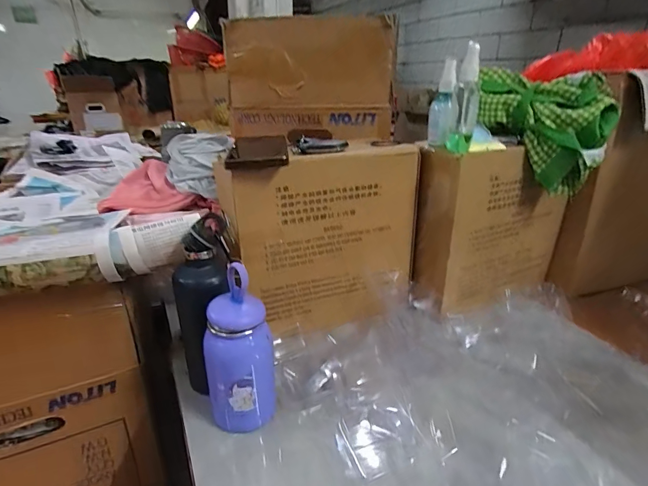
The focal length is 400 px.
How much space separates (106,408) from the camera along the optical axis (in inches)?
22.91

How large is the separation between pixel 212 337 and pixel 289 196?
21.5cm

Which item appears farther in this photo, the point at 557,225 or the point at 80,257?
the point at 557,225

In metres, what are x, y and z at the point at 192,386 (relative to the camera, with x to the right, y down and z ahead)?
(-0.173, 0.190, 0.518)

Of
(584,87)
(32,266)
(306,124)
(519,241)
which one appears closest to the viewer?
(32,266)

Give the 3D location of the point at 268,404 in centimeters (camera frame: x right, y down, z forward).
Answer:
(-6.5, 19.0, 46.1)

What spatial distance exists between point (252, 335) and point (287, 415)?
125 millimetres

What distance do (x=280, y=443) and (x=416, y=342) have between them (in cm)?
22.7

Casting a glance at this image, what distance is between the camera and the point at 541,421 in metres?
0.453

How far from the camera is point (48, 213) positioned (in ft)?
2.413

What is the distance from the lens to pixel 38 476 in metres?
0.574

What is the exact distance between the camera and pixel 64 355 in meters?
0.524

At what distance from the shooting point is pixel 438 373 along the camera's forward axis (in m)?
0.514

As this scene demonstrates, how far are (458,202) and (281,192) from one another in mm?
252

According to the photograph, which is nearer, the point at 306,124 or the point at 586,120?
the point at 586,120

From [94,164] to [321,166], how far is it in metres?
0.921

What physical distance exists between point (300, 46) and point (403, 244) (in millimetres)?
462

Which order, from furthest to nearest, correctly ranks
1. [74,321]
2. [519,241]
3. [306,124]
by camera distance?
[306,124], [519,241], [74,321]

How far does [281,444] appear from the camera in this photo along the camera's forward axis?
43.8cm

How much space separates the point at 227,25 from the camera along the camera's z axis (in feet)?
2.323

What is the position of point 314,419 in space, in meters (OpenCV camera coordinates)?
(-0.011, 0.206, 0.457)

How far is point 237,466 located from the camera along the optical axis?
0.415 meters

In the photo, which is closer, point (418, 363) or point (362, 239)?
point (418, 363)
